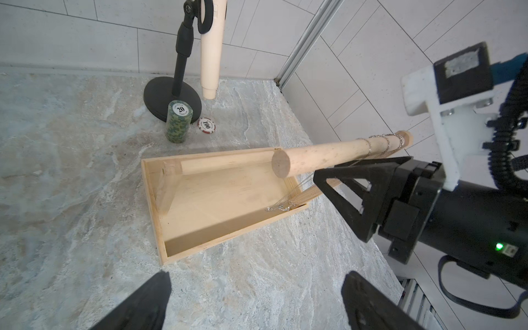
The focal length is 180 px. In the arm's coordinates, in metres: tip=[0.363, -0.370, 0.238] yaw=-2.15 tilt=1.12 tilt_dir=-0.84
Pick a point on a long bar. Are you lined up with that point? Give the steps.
Long bar: pixel (323, 153)
Where the gripper would land, going straight down: (180, 295)
Error right in the image ≈ 0.061 m
Error up in the image ≈ 0.093 m
Image right, in the arm's axes = (cos(yaw), sin(yaw)) = (cos(-2.15), sin(-2.15)) = (-0.547, -0.837)
Image up, in the arm's axes = (-sin(yaw), cos(yaw)) = (0.837, -0.547)
Move = error right × image right + error up × image up = 0.061 × (-0.547, -0.837) + 0.093 × (0.837, -0.547) = (0.044, -0.102) m
Target = tip + move = (0.363, -0.370) + (0.044, -0.102) = (0.407, -0.472) m
Length of the move = √(0.044² + (-0.102)²) = 0.111 m
Lined up (within 0.02 m)? 0.111 ≥ 0.02, so no
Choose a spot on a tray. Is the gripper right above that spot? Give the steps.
Tray: pixel (159, 228)
Where the gripper would land, going straight down: (180, 295)
Error right in the image ≈ -0.050 m
Error up in the image ≈ 0.074 m
Image right, in the arm's axes = (cos(yaw), sin(yaw)) = (cos(-2.15), sin(-2.15)) = (-0.547, -0.837)
Image up, in the arm's axes = (-sin(yaw), cos(yaw)) = (0.837, -0.547)
Move = error right × image right + error up × image up = -0.050 × (-0.547, -0.837) + 0.074 × (0.837, -0.547) = (0.089, 0.001) m
Target = tip + move = (0.363, -0.370) + (0.089, 0.001) = (0.452, -0.369) m
Length of the move = √(0.089² + 0.001²) = 0.089 m
Lined up (within 0.02 m)? 0.089 ≥ 0.02, so no
